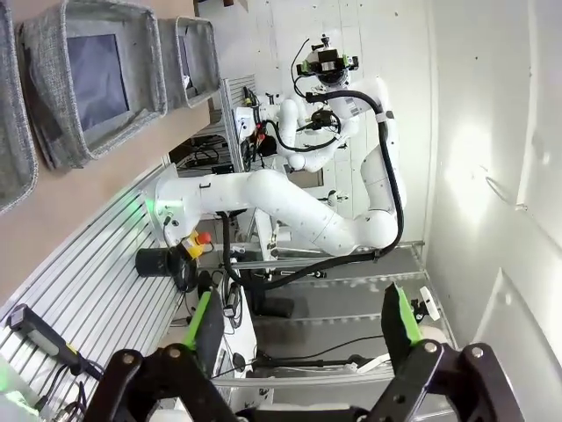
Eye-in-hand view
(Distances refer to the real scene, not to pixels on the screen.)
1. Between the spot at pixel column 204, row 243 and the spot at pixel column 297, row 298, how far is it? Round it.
Roughly 257 cm.
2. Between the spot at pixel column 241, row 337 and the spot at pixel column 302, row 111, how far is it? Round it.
Roughly 149 cm.
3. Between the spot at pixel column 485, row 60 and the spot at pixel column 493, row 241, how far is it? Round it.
Roughly 146 cm.
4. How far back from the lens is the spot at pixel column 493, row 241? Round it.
Roughly 219 cm.
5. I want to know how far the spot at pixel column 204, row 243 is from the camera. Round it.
Roughly 105 cm.
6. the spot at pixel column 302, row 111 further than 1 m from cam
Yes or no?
Yes.
